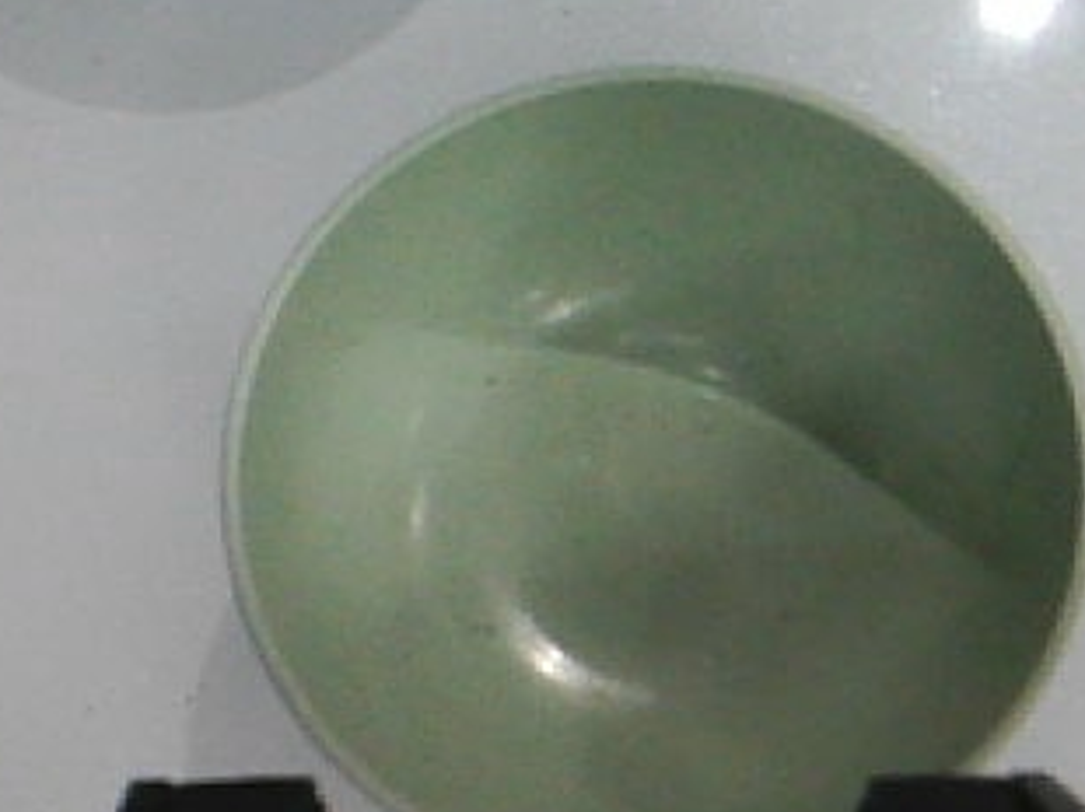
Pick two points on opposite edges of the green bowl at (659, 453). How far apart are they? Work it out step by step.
Real size ≈ 12.7 cm
Opposite edges: (299, 709), (1003, 251)
Size in the image = √((1003 - 299)² + (709 - 251)²) = 840 px
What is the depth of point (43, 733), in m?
0.32
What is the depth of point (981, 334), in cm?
27.1
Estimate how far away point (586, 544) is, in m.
0.31
